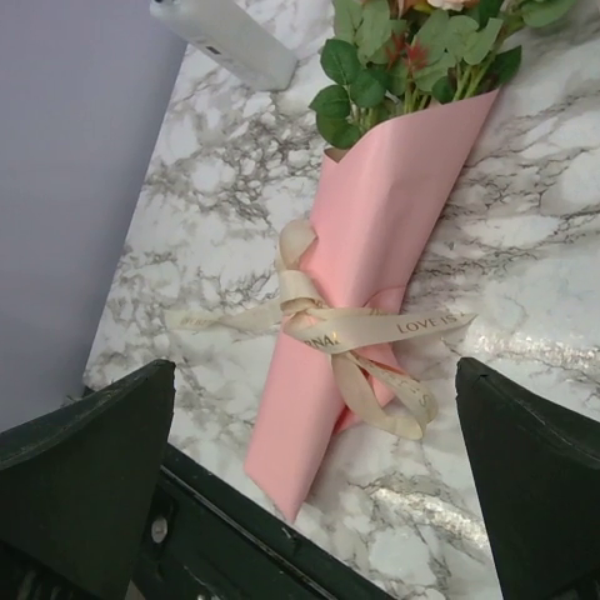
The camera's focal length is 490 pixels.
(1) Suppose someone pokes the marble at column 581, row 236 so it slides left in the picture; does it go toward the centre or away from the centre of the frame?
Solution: toward the centre
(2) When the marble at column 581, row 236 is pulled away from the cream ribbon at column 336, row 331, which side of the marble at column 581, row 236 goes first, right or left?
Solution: right
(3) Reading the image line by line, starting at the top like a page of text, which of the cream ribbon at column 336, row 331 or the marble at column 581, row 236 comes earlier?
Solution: the marble
